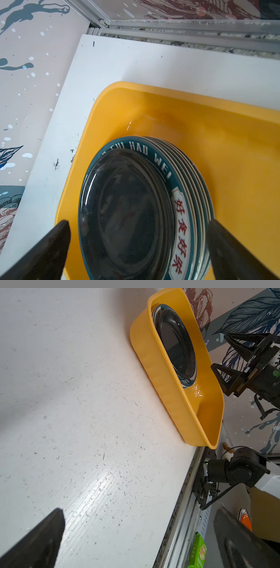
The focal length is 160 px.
Q1. The mustard-yellow plastic bin at column 254, row 169, relative to the gripper: left side or right side?
A1. Right.

Q2. What forward distance along the approach axis separates the fingertips from the mustard-yellow plastic bin at column 254, row 169?
A2. 6.3 centimeters.

